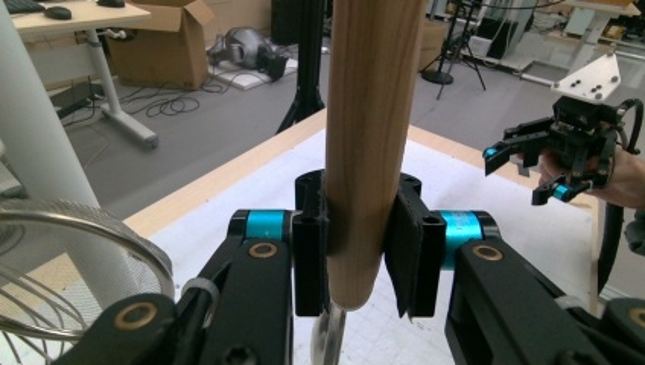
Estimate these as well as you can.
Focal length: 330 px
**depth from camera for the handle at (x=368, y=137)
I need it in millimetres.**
Roughly 77 millimetres from the viewpoint.

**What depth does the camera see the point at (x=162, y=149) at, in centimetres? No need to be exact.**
That's 170 centimetres.

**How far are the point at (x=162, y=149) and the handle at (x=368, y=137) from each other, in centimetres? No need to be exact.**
Looks like 184 centimetres.

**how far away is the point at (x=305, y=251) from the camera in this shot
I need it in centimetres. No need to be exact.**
Its depth is about 8 centimetres.

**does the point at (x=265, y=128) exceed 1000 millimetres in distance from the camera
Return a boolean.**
true

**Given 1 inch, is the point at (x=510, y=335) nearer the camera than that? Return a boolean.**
false

